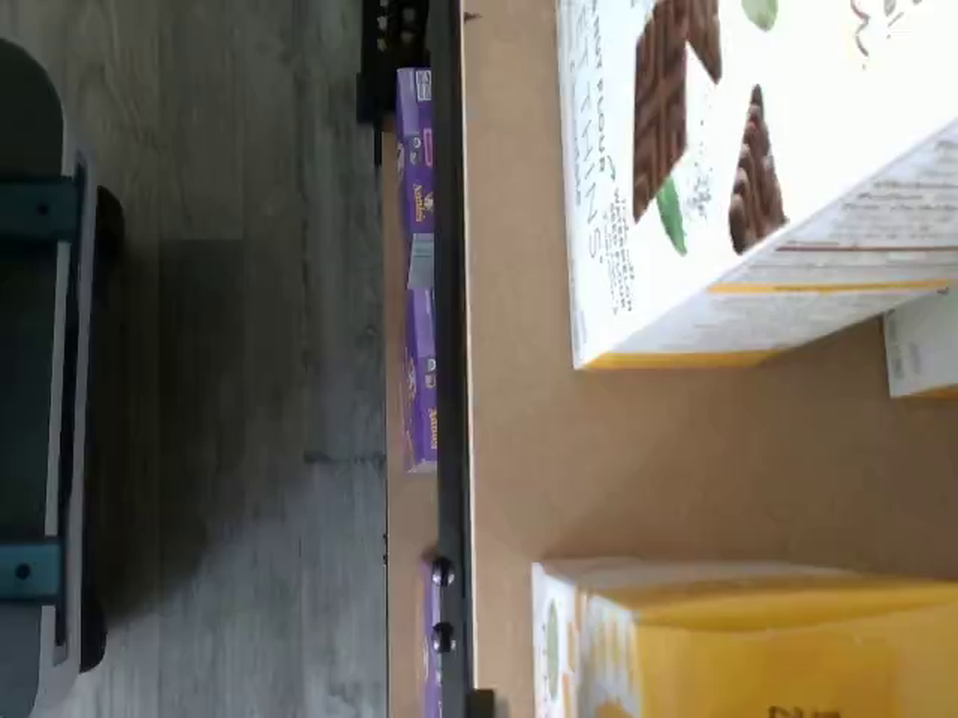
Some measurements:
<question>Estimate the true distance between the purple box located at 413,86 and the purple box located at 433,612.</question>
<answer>Roughly 41.6 centimetres</answer>
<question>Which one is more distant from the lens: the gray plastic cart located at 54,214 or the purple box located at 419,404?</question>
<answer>The purple box</answer>
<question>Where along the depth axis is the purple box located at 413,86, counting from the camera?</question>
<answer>Roughly 73.3 centimetres</answer>
